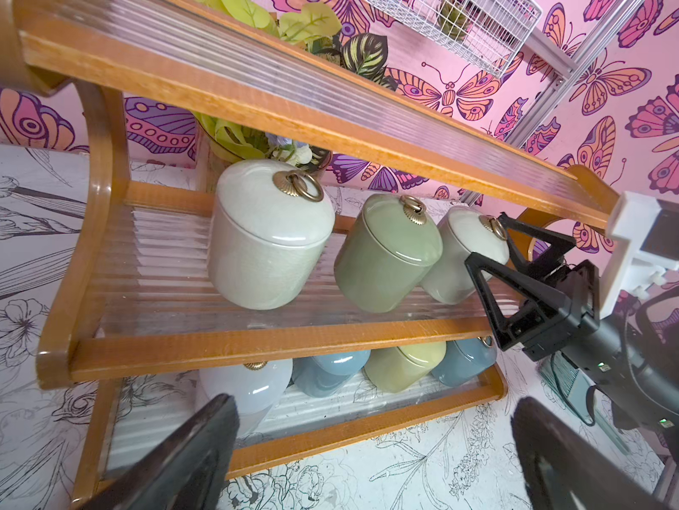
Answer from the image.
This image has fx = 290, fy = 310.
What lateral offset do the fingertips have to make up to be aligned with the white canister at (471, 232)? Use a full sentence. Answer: The left/right gap between the gripper fingers and the white canister at (471, 232) measures 8.9 centimeters to the right.
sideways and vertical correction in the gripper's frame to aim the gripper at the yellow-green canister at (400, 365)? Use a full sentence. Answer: The sideways and vertical offset from the gripper's axis to the yellow-green canister at (400, 365) is 2.7 centimeters to the right and 17.3 centimeters down.
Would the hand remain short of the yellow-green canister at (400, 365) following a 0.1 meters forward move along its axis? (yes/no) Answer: yes
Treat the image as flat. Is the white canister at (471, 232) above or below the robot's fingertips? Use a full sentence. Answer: In the image, the white canister at (471, 232) is above the robot's fingertips.
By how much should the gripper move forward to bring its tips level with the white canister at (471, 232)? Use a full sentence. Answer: Ignoring sideways offset, the white canister at (471, 232) is ahead of the fingertips along the tool axis by 18.5 centimeters.
